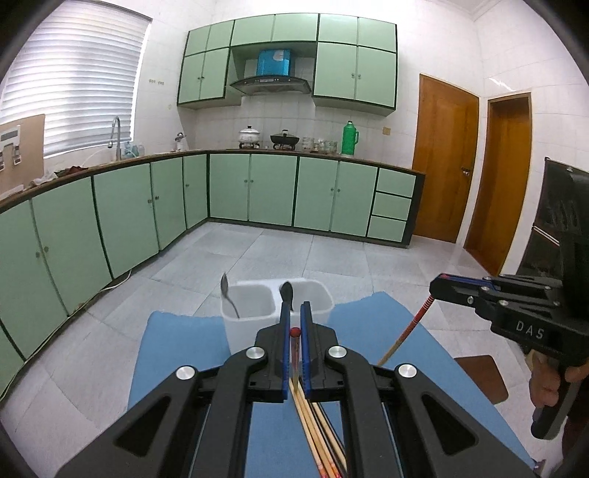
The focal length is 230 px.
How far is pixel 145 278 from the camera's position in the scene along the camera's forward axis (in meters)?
1.29

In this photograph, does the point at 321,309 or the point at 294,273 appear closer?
the point at 321,309

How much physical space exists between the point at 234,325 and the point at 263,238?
70.77 inches

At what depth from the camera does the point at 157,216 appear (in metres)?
1.47

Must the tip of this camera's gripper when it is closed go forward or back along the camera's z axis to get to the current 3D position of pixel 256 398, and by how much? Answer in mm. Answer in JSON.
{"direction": "back", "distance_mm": 67}

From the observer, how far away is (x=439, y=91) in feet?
5.66

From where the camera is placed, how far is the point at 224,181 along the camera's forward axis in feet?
7.02

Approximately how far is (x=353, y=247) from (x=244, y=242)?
38.93 inches

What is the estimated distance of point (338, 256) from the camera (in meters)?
1.83

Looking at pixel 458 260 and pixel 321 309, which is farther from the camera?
pixel 458 260

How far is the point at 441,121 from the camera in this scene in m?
1.89

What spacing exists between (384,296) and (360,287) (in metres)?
0.95

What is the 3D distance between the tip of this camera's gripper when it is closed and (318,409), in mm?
228

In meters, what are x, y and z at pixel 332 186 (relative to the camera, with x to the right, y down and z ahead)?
(0.350, -0.579, 1.977)

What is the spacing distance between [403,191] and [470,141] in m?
1.40

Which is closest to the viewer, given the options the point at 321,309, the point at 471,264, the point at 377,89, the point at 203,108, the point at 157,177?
the point at 321,309

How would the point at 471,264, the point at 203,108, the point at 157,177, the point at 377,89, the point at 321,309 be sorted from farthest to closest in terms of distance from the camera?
the point at 203,108 > the point at 471,264 > the point at 377,89 > the point at 157,177 > the point at 321,309

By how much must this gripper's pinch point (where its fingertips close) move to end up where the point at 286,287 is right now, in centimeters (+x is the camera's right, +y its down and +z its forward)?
(-1.1, 1.8, 18.3)

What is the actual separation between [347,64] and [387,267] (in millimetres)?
1894

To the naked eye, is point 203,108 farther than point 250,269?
Yes

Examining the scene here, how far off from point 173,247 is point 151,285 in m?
0.57

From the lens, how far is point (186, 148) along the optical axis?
2.31 m

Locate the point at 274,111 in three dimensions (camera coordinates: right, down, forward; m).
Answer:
(-0.225, -1.589, 2.226)

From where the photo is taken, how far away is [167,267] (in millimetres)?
1453

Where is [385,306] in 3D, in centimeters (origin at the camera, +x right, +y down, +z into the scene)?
(21.6, 13.4, 49.0)

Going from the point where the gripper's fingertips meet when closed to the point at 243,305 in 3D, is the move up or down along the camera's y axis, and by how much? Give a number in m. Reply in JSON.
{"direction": "down", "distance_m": 0.045}

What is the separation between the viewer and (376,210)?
1985 mm
